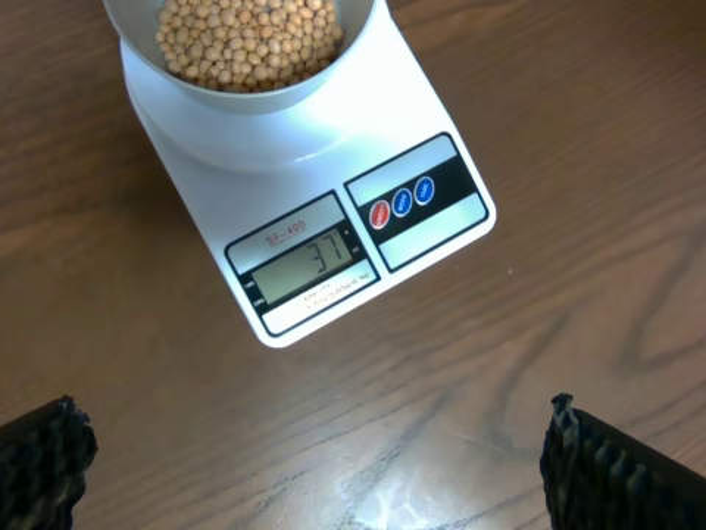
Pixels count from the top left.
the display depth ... 0.256 metres.
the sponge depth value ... Not in view.
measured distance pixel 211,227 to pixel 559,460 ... 0.197 metres.
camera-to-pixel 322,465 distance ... 0.261 metres.
